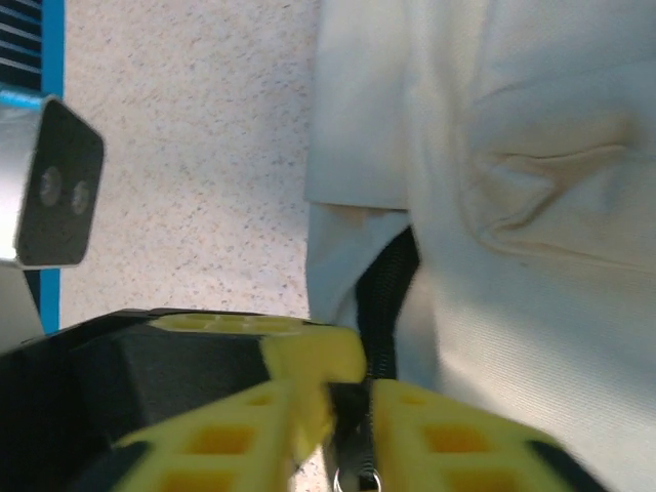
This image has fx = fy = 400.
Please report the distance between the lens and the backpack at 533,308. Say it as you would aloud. Seven inches.
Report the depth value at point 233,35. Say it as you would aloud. Eleven inches.
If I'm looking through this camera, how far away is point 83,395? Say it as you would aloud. Four inches.
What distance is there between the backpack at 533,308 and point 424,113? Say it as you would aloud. Four inches.
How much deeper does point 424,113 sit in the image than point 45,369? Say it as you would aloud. Four inches.
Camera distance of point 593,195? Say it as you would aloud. Six inches.
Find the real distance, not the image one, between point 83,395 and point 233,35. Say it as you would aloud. Ten inches.
